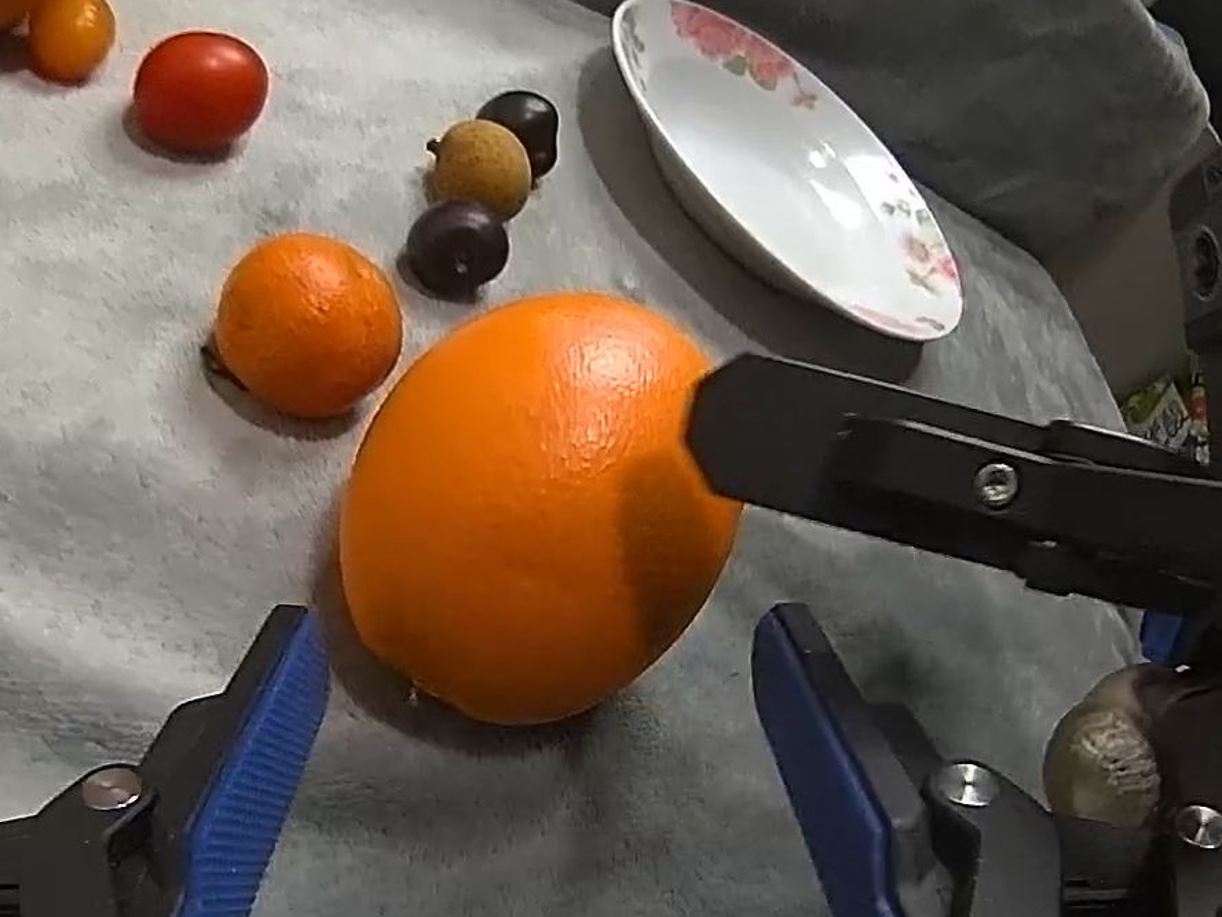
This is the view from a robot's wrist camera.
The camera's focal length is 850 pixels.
Find the distance between the white flowered plate at pixel (764,153) and the red tomato at pixel (205,84). No need to be exact. Use a full sentence. -> The Euclidean distance from the white flowered plate at pixel (764,153) to the red tomato at pixel (205,84) measures 25 centimeters.
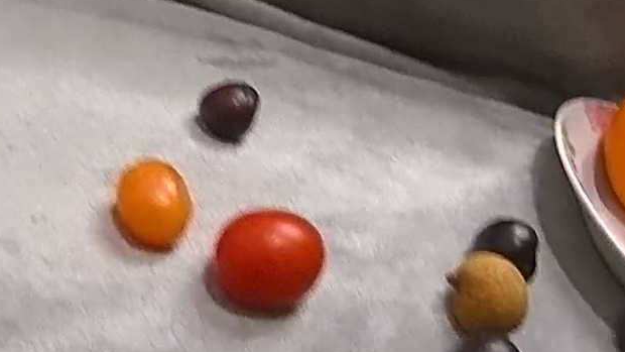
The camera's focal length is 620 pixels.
Find the distance between the dark plum-like fruit at pixel (226,112) and the red tomato at pixel (270,253). No need to be exact. Use a full sentence. -> The Euclidean distance from the dark plum-like fruit at pixel (226,112) to the red tomato at pixel (270,253) measures 8 centimeters.
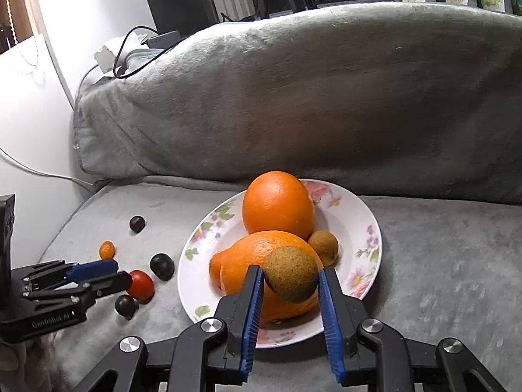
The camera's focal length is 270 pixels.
Find the distance between the small brown fruit at pixel (289,268) and the flowered plate at pixel (341,211). No need to be exact. Use a full sentence. -> The Euclidean distance from the small brown fruit at pixel (289,268) to the flowered plate at pixel (341,211) measures 15 centimeters.
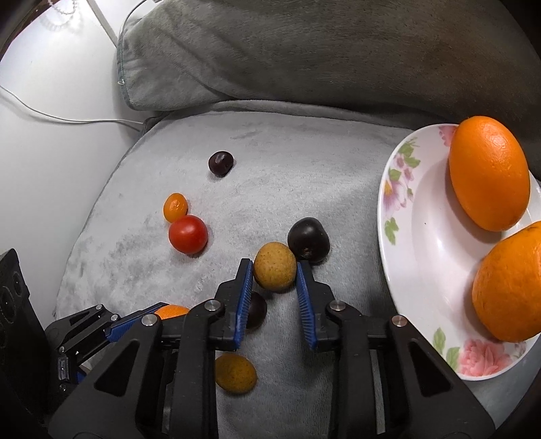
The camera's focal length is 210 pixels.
Find the distance between the floral plate at pixel (432,249) and the small brownish round fruit at pixel (275,264). No need to be exact. Use a full sentence. -> The Euclidean distance from the floral plate at pixel (432,249) to the small brownish round fruit at pixel (275,264) measures 10 centimeters.
